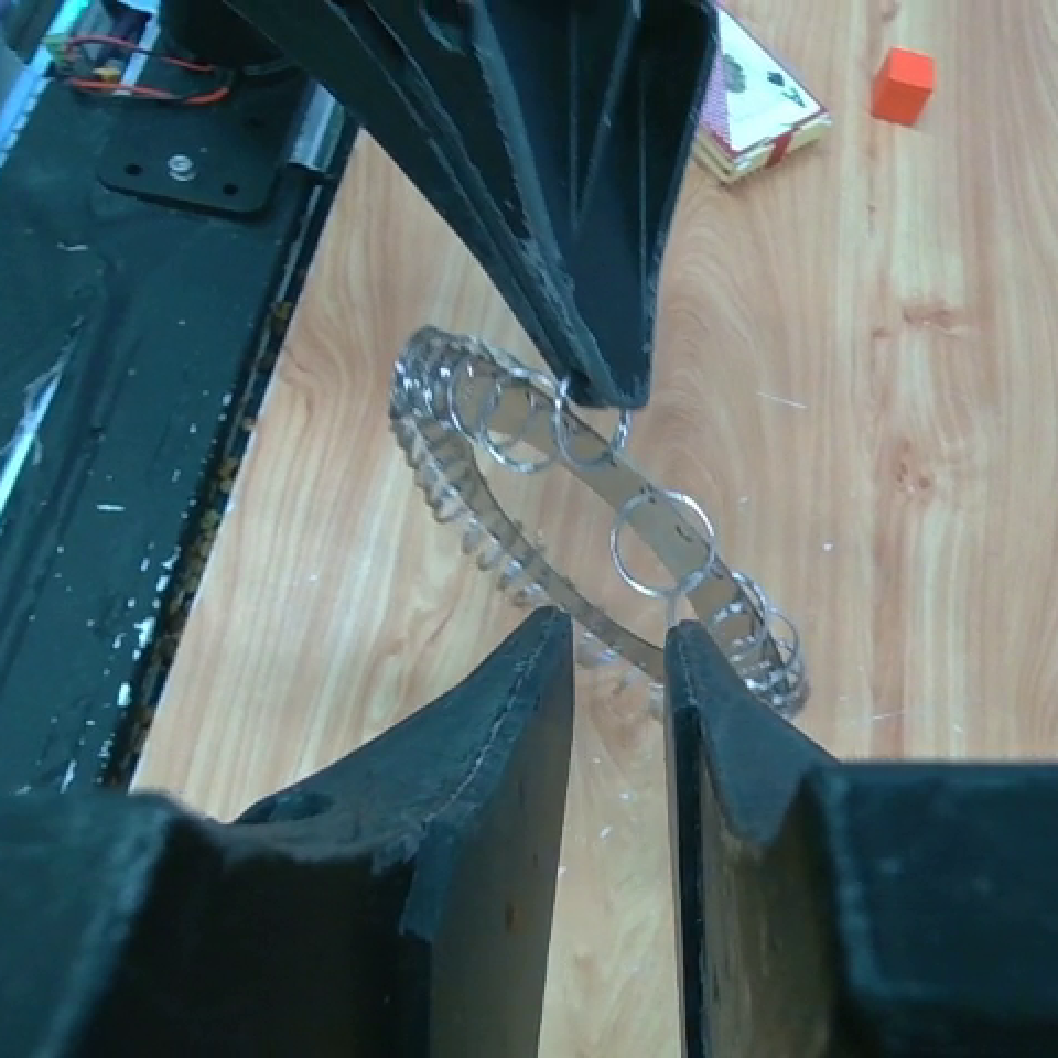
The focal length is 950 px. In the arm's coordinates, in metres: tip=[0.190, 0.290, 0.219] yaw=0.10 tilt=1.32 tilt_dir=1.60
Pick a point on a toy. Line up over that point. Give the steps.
Toy: pixel (907, 76)
Going straight down, the gripper lands at: (509, 815)
Error right in the image: about 0.179 m
Error up in the image: about 0.367 m
Image right, in the arm's axes = (cos(yaw), sin(yaw)) = (cos(0.10), sin(0.10)) = (0.995, 0.100)
Image up, in the arm's axes = (-sin(yaw), cos(yaw)) = (-0.100, 0.995)
Move = error right * image right + error up * image up = 0.179 * (0.995, 0.100) + 0.367 * (-0.100, 0.995) = (0.141, 0.383) m
Target = tip + move = (0.190, 0.290) + (0.141, 0.383) = (0.331, 0.673) m
Distance to move = sqrt(0.141^2 + 0.383^2) = 0.408 m
Lined up already (within 0.02 m)? 0.408 >= 0.02, so no
